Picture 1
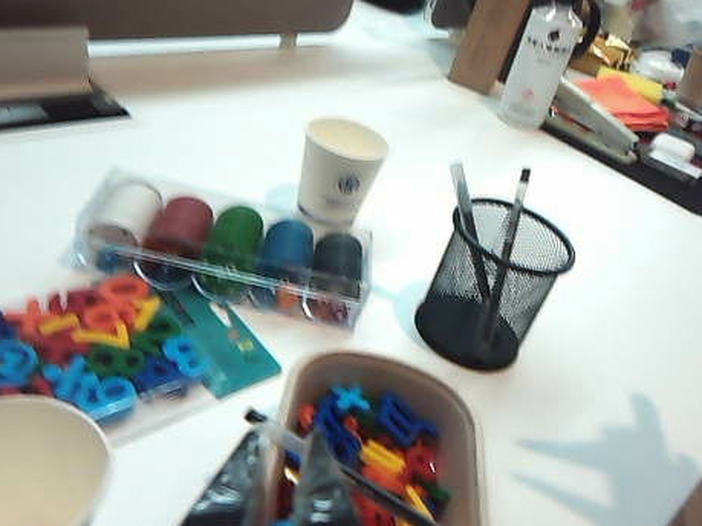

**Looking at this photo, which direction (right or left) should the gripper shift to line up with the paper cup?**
left

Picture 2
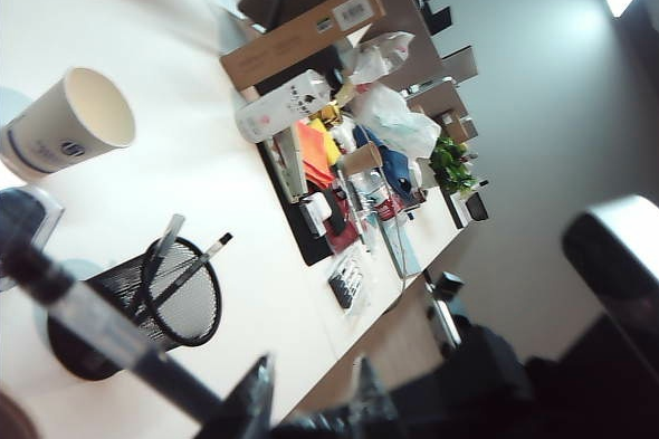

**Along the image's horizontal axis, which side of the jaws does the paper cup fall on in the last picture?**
left

